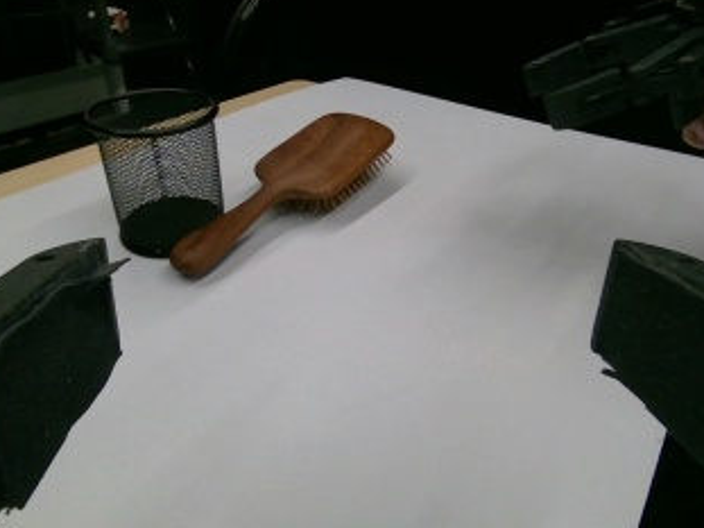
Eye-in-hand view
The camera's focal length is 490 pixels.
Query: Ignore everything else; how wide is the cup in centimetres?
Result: 7.7 cm
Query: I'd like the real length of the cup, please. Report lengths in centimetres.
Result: 11.3 cm
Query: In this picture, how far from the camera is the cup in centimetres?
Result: 33.3 cm
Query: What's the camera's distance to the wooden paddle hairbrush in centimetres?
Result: 40.3 cm
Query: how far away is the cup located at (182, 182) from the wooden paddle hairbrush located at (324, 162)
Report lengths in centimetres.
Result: 12.3 cm
